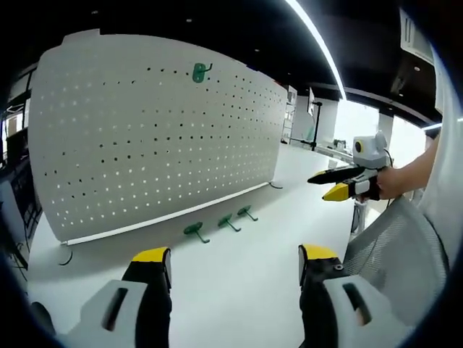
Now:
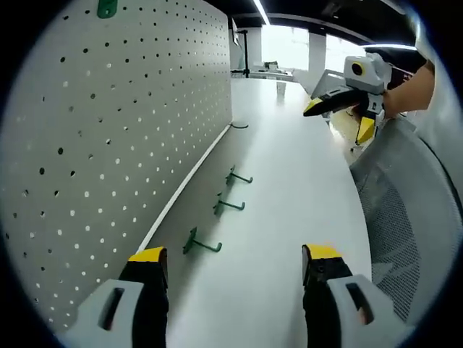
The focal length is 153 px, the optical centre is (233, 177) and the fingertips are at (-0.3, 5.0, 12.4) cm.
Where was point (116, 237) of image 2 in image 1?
[141, 202]
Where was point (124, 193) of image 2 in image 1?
[161, 183]
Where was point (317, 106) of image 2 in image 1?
[321, 176]
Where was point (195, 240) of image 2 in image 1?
[197, 231]
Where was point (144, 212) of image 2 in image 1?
[167, 203]
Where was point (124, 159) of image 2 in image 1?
[172, 166]
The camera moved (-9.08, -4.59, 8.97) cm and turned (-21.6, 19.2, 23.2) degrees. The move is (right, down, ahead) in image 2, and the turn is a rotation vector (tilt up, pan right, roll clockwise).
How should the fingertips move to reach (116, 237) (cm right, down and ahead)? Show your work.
Match in image 1: (141, 202)
Lens distortion: too large to triangulate
Estimated depth ~ 13.6 cm
Right of the camera ~ -14.4 cm
Down from the camera ~ 7.4 cm
From the fingertips = (right, down, depth) - fingertips = (-14.4, 7.4, 13.6) - (-0.3, 5.0, 12.4) = (-14.1, 2.4, 1.2) cm
Between the fingers? no
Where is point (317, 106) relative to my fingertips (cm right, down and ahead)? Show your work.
Match in image 1: (321, 176)
Lens distortion: too large to triangulate
Estimated depth ~ 22.0 cm
Right of the camera ~ 15.0 cm
Down from the camera ~ -12.6 cm
From the fingertips = (right, down, depth) - fingertips = (15.0, -12.6, 22.0) - (-0.3, 5.0, 12.4) = (15.3, -17.6, 9.6) cm
Between the fingers? no
